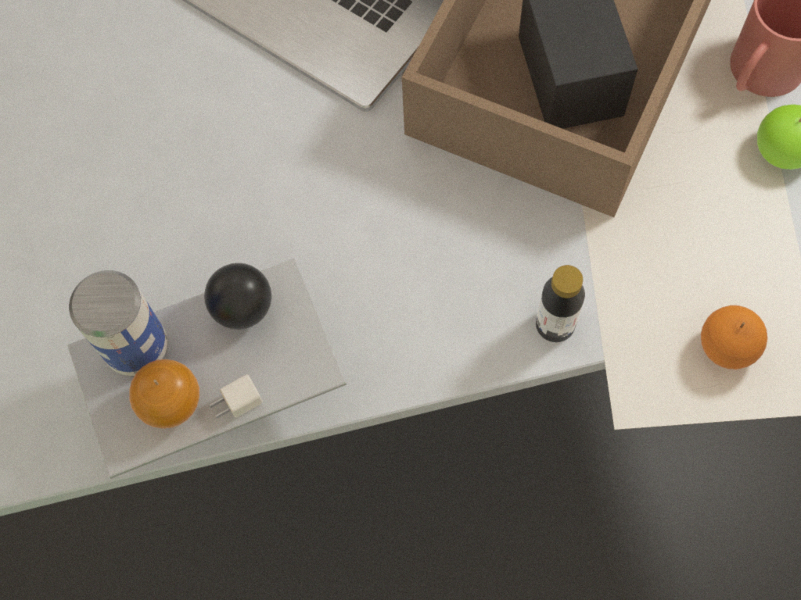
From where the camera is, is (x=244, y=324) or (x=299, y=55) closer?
(x=244, y=324)

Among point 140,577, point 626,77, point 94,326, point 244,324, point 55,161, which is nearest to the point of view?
point 94,326

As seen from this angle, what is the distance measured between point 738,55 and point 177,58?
662 millimetres

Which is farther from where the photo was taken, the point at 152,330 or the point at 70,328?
the point at 70,328

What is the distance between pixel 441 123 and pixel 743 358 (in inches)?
16.14

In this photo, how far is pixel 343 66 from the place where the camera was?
4.422 feet

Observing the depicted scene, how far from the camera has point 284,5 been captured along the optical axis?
1383 millimetres

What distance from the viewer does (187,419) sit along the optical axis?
1.097 metres

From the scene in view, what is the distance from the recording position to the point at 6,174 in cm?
131.9

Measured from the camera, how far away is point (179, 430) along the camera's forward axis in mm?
1119

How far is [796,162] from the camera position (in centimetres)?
125.1

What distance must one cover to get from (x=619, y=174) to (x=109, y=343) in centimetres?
54.4

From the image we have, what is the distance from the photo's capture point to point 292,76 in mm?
1358

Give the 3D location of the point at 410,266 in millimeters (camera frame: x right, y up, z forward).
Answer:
(11, 37, 1261)

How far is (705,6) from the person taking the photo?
131.4 cm

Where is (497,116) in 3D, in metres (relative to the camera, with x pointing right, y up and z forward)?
(0.102, 0.193, 1.197)

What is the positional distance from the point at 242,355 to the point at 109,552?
2.834ft
